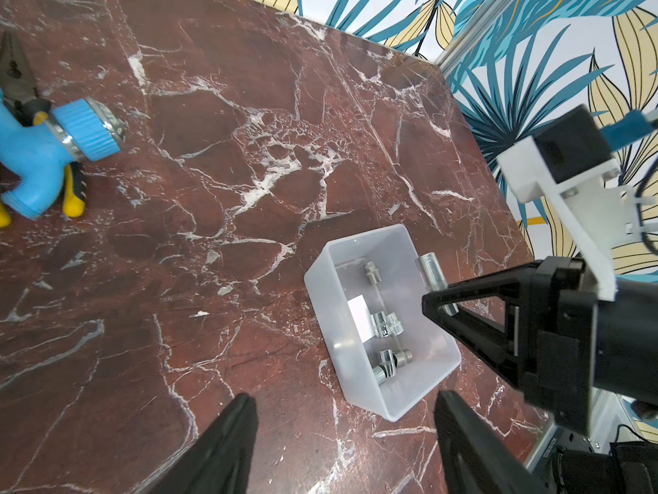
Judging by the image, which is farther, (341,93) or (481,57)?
(481,57)

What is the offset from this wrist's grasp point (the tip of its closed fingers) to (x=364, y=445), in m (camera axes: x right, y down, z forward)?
(0.029, 0.130, 0.172)

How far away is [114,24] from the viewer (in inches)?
11.82

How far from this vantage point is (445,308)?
0.205 m

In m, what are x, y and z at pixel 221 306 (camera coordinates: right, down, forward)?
(-0.095, 0.050, 0.252)

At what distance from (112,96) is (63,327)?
0.658 ft

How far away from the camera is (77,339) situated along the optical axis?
20.2cm

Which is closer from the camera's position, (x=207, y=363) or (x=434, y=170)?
(x=207, y=363)

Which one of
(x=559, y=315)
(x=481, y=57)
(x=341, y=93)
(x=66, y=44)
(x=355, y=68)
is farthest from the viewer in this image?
(x=481, y=57)

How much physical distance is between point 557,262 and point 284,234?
0.241m

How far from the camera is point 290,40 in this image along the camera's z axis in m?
0.431

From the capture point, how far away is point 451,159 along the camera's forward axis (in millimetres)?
547

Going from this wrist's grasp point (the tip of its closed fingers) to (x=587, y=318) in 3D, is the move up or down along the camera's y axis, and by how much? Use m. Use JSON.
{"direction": "up", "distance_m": 0.020}

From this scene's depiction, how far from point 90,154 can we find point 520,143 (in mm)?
294

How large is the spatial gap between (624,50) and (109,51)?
776 mm

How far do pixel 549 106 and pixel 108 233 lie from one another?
2.534 ft

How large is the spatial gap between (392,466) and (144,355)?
0.246 meters

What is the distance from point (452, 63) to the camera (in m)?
0.700

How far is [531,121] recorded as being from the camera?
0.589 meters

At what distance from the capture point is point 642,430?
52.1 cm

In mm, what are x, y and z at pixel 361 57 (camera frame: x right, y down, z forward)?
(63, -333, 517)

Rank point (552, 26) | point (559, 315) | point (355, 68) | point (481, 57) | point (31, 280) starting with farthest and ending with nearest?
point (481, 57) > point (552, 26) > point (355, 68) > point (31, 280) > point (559, 315)

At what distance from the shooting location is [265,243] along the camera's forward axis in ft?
0.963

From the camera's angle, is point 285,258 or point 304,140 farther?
point 304,140

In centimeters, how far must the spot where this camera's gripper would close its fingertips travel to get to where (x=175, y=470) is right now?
5.1

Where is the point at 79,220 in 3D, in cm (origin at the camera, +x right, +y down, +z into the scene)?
(-19.4, -2.0, 22.7)

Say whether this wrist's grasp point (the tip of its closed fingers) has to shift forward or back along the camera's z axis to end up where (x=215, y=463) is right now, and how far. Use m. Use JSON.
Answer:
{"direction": "back", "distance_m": 0.026}
